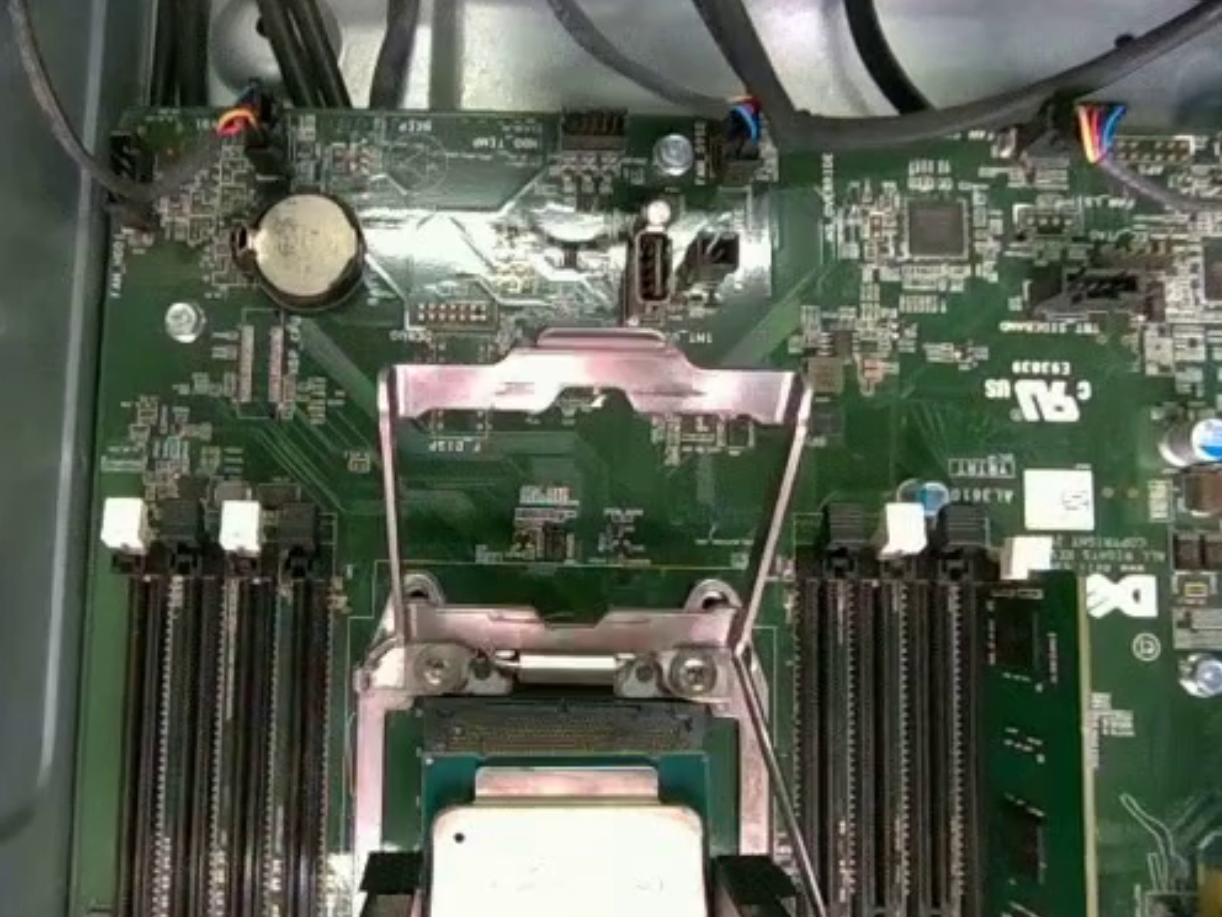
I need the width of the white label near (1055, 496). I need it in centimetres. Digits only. 1.3
